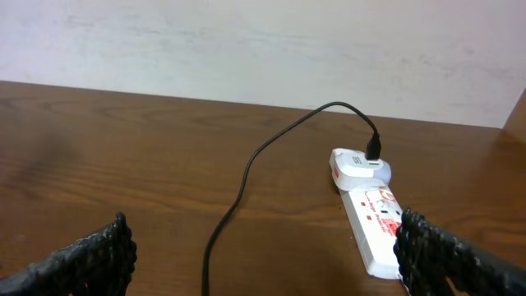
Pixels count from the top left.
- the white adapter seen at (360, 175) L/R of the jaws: Right
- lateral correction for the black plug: Right
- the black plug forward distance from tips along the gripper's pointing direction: 23.8 centimeters
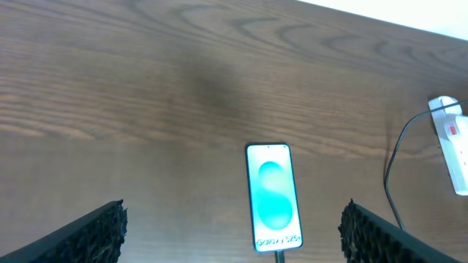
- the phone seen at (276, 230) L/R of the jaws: Right
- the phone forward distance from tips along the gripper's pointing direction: 17.7 centimeters
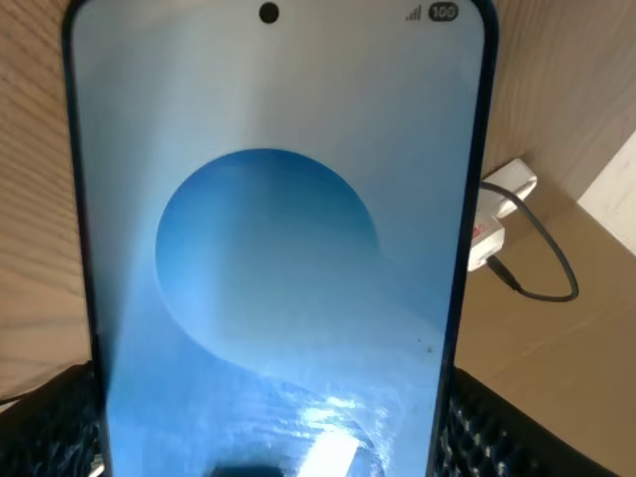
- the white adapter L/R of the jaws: Right
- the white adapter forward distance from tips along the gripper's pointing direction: 31.2 centimeters
